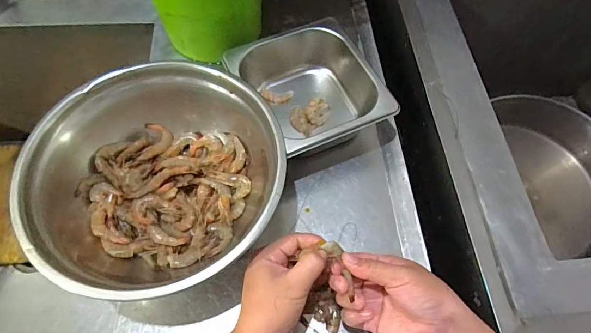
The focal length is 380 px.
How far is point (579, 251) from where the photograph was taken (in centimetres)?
68.6

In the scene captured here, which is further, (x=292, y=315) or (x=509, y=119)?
(x=509, y=119)

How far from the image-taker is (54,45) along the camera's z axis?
76.0cm

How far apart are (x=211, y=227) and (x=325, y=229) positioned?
0.126 meters

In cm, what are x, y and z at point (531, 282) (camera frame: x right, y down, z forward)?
(22.2, 10.9, 35.5)

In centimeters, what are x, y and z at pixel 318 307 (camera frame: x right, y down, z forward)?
(2.3, 14.4, 39.0)

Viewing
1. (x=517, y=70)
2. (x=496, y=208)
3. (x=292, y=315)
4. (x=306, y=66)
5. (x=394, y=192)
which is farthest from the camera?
(x=517, y=70)

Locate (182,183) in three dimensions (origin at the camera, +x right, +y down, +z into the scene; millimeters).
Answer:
(-125, 19, 427)

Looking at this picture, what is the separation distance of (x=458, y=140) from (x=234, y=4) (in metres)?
0.309

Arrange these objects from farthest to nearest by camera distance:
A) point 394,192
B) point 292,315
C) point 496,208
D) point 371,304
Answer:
point 394,192, point 496,208, point 371,304, point 292,315

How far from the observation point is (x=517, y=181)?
401 mm

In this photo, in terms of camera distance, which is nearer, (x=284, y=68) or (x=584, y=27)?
(x=284, y=68)

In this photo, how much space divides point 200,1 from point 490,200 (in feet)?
1.300

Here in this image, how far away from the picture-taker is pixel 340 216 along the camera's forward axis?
0.443m

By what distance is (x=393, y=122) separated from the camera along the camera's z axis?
493 mm

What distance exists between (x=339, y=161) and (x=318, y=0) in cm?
30.6

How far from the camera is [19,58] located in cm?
73.5

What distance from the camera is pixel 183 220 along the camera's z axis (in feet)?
1.330

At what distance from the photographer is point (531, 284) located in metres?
0.354

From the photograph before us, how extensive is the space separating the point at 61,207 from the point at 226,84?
200mm

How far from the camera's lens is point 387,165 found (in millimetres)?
474

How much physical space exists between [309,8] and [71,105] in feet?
1.350

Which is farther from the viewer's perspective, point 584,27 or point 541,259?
point 584,27
